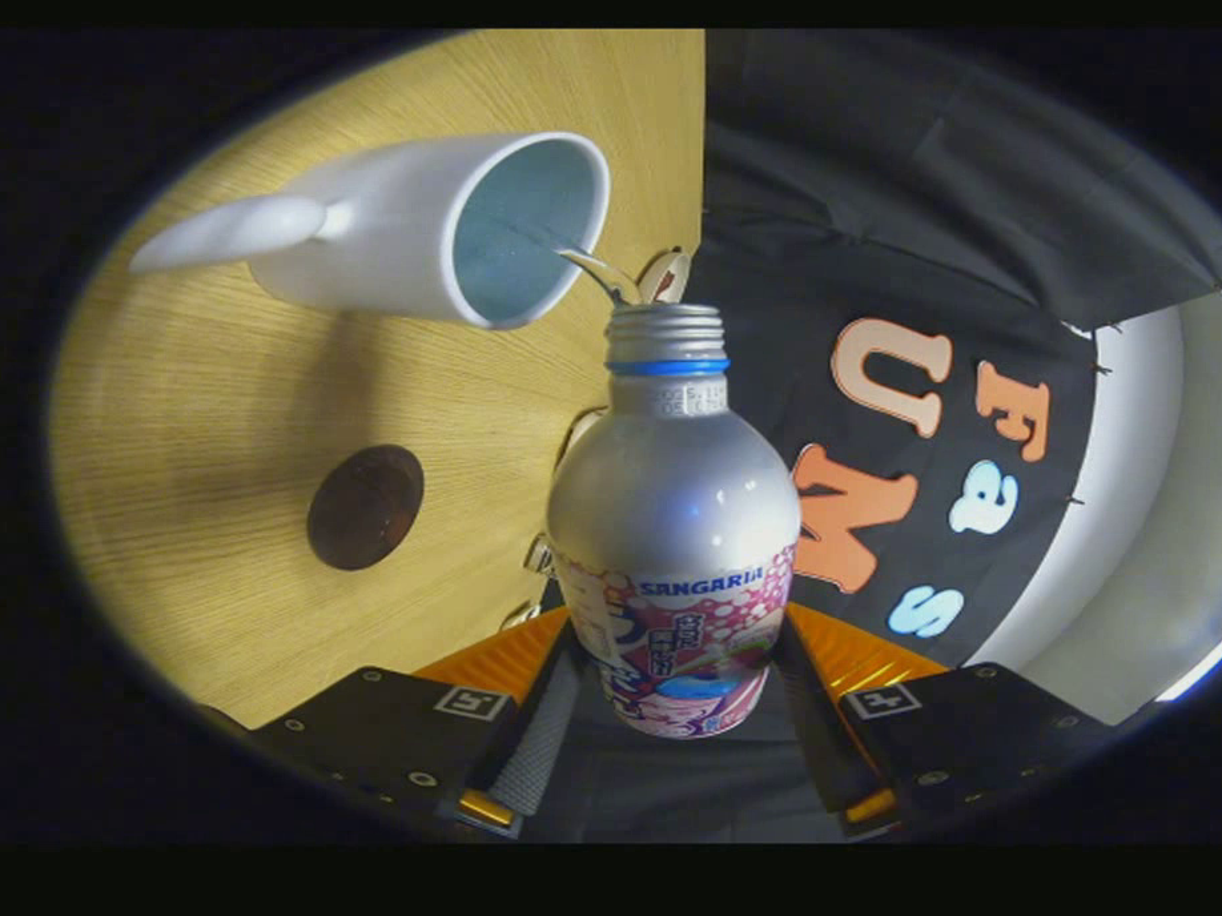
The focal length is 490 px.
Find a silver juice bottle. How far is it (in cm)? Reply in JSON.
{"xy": [671, 494], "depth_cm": 8.8}
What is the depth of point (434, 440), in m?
0.317
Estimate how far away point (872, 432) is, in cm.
95.5
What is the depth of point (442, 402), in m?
0.306
